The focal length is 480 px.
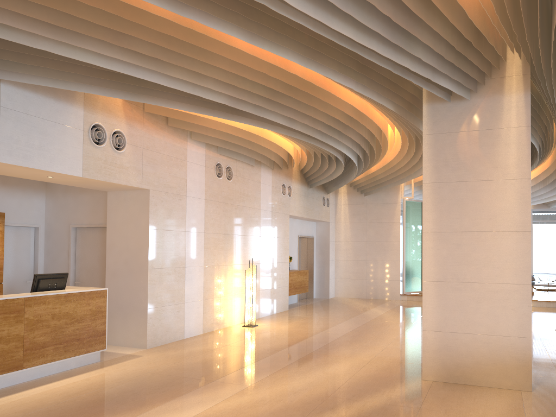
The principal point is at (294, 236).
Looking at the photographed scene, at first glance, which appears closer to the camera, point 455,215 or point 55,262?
point 455,215

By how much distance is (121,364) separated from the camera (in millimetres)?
6758

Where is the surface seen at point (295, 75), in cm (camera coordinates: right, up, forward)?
(1, 217, 650)

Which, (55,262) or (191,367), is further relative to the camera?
(55,262)

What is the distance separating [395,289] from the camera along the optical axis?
16071 mm

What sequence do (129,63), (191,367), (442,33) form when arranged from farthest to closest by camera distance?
(191,367)
(129,63)
(442,33)

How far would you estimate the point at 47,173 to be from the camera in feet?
20.7

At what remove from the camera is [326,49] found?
198 inches

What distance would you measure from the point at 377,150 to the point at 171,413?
8806 millimetres

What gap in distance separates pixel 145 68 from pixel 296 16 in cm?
217

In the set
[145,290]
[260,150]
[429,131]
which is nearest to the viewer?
[429,131]

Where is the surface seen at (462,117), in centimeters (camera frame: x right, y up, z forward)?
(209, 149, 601)

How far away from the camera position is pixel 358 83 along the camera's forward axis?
5.67 meters

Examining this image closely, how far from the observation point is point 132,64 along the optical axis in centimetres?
522

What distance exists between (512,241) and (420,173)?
6279mm

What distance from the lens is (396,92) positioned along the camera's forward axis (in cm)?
622

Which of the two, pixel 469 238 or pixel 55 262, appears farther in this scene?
pixel 55 262

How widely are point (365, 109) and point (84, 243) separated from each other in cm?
554

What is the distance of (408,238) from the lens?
638 inches

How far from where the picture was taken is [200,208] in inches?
363

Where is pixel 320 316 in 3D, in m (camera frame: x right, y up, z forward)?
(0.64, -1.98, 11.93)

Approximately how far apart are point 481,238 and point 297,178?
836 cm

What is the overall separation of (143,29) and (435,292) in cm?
451
